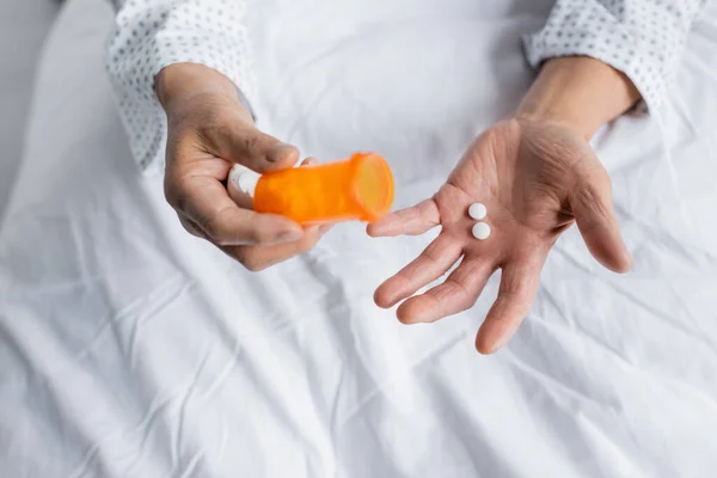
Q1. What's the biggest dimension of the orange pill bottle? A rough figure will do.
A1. 80 millimetres

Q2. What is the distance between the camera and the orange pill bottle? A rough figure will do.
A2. 517 millimetres

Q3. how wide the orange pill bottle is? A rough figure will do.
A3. 29 millimetres

